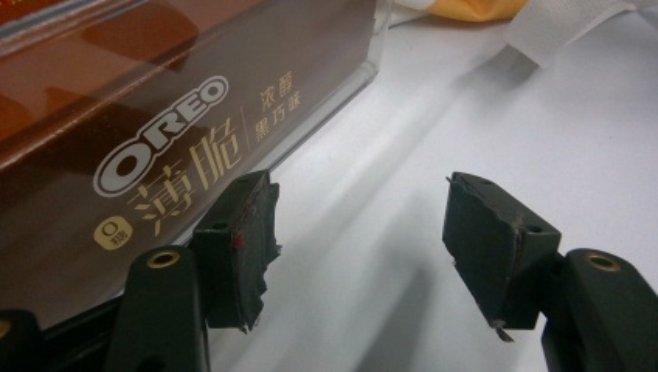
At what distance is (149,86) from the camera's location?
0.239 ft

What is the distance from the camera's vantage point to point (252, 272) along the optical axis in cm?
7.4

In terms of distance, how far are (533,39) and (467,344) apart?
145mm

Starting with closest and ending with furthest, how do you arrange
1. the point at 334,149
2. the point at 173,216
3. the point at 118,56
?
the point at 118,56
the point at 173,216
the point at 334,149

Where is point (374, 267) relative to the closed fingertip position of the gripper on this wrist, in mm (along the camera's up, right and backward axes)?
(-20, 6, -2)

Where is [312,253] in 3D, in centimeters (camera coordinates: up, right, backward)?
(-2.3, -0.6, -11.7)

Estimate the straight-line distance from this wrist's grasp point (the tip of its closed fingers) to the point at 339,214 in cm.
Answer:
1.5

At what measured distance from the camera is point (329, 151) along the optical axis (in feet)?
0.470

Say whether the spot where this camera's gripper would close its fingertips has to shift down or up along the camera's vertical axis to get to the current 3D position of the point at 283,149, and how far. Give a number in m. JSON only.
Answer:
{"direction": "up", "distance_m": 0.022}

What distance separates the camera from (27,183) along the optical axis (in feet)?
0.202

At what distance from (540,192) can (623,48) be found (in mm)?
136

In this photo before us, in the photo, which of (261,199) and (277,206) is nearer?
(261,199)

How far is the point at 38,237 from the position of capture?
0.225ft

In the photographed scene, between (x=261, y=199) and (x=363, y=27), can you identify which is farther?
(x=363, y=27)

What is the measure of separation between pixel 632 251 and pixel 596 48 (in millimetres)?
136

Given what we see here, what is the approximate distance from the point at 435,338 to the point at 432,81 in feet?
0.407

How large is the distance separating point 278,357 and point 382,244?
0.164 feet

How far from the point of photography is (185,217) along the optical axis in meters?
0.106

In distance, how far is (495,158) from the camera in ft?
0.479

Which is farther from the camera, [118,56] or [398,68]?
[398,68]

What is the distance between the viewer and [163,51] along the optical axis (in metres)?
0.073

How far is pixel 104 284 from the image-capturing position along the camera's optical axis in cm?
8.0

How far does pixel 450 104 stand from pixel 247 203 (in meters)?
0.125

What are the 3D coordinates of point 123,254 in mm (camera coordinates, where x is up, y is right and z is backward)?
(-18, -55, -90)

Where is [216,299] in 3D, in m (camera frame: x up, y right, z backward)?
(-0.023, -0.023, -0.067)

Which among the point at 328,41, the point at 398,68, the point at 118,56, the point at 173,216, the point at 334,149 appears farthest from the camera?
the point at 398,68

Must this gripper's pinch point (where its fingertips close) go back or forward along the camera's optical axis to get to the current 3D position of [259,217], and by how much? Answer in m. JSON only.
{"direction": "back", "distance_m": 0.033}
